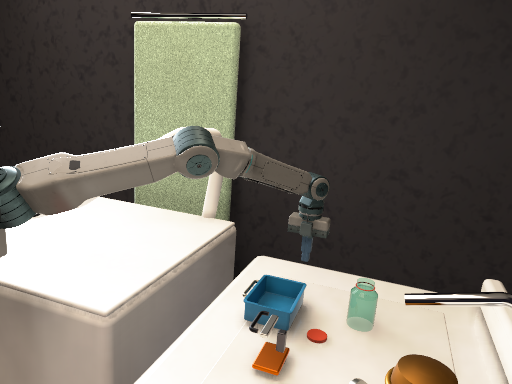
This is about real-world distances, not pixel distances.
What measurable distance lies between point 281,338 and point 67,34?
2.454 m

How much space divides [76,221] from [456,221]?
182.3 cm

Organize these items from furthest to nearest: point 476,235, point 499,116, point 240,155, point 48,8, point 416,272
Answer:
point 48,8
point 416,272
point 476,235
point 499,116
point 240,155

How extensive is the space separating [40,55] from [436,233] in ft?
8.782

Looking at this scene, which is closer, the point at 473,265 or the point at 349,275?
the point at 349,275

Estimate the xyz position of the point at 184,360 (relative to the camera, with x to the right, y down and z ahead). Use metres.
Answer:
(-0.169, 0.399, 0.939)

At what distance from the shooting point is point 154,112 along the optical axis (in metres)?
2.307

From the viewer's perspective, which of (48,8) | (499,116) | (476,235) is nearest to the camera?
(499,116)

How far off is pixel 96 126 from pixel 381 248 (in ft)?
6.324

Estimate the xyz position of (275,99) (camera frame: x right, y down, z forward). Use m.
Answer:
(0.106, -0.503, 2.158)

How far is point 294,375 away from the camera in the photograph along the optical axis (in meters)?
0.909

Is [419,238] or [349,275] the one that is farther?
[419,238]

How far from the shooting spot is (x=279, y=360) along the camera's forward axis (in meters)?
0.927

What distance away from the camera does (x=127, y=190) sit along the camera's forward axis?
2.625 m

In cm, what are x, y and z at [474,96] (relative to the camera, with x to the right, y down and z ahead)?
(100.9, -44.1, 183.4)

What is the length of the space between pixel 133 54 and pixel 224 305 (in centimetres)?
180.3

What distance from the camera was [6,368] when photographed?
51.43 inches

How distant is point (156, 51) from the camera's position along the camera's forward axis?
7.291ft

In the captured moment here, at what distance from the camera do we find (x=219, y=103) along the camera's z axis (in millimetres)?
2156

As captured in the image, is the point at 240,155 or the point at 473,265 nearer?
the point at 240,155

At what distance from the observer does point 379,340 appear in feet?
3.499

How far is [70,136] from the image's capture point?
2696mm

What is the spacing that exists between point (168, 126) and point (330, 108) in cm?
92.3
